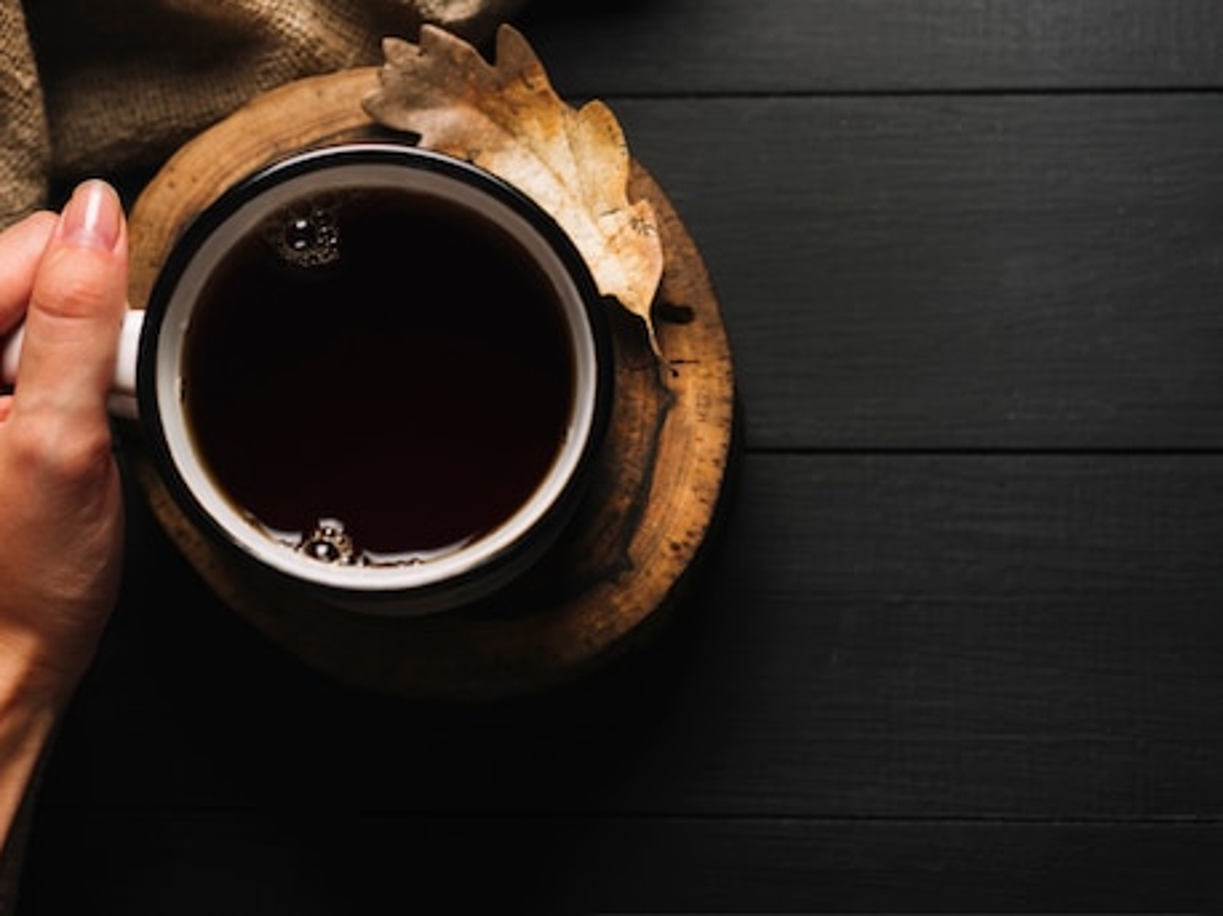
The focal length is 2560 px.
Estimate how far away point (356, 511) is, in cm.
49.6
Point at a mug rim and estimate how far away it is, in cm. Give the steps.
Position in the image: (463, 559)
Edges: (169, 255), (564, 516)
Size in pixels = √((564 − 169)² + (516 − 255)²) = 473 px
Real size ≈ 8.7 cm
Distance from the camera = focal length × real size / size in pixels = 2560 × 8.7 / 473 = 47.1 cm
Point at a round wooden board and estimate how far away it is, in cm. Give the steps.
Position in the image: (607, 524)
Edges: (174, 156), (655, 620)
Size in pixels = √((655 − 174)² + (620 − 156)²) = 668 px
Real size ≈ 13.6 cm
Distance from the camera = focal length × real size / size in pixels = 2560 × 13.6 / 668 = 52.1 cm
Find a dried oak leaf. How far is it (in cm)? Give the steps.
Position in the image: (530, 148)
Edges: (385, 41), (663, 268)
Size in pixels = √((663 − 385)² + (268 − 41)²) = 359 px
Real size ≈ 7.3 cm
Distance from the camera = focal length × real size / size in pixels = 2560 × 7.3 / 359 = 52.1 cm
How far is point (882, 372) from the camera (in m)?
0.592
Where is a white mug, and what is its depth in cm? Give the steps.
Position in the image: (375, 375)
Edges: (12, 337), (599, 439)
Size in pixels = √((599 − 12)² + (439 − 337)²) = 596 px
Real size ≈ 11.4 cm
Distance from the camera = focal length × real size / size in pixels = 2560 × 11.4 / 596 = 49.0 cm
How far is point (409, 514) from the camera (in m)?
0.495
